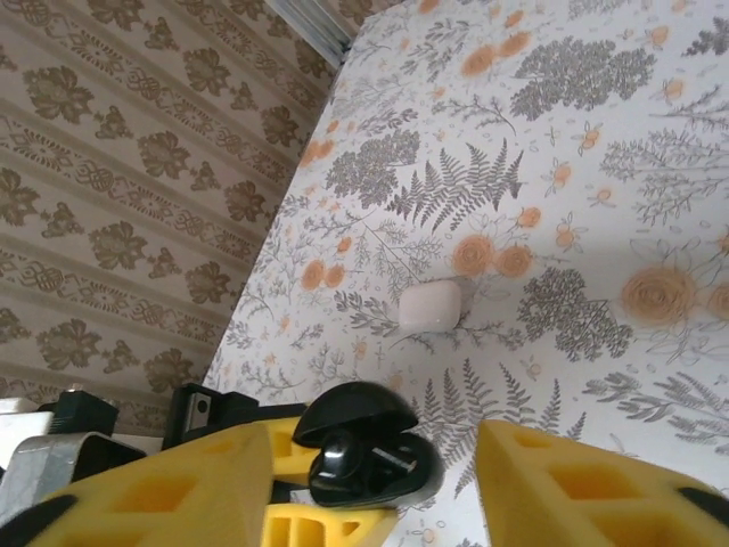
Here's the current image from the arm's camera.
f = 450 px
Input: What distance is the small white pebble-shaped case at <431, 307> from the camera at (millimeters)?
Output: 378 mm
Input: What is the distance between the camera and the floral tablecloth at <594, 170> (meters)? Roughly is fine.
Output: 0.35 m
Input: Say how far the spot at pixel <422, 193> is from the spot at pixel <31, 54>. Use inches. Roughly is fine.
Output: 19 in
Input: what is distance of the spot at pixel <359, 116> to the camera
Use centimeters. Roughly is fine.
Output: 61 cm
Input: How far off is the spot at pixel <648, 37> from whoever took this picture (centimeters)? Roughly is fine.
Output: 36 cm
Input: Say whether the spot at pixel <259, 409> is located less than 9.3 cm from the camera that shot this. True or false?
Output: false
